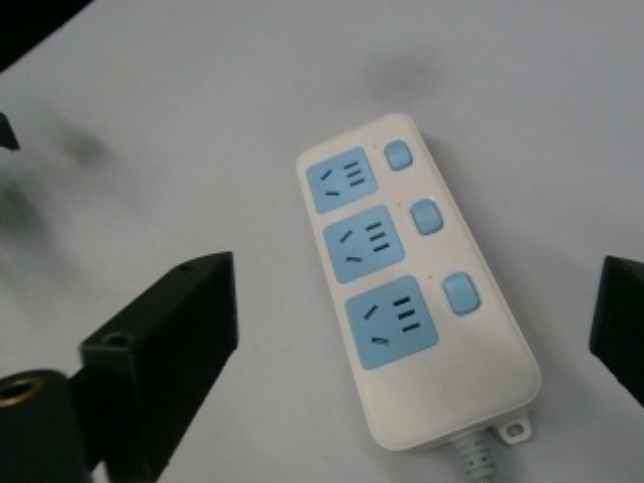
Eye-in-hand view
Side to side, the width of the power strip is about 6.9 cm.
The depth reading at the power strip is 17.3 cm.
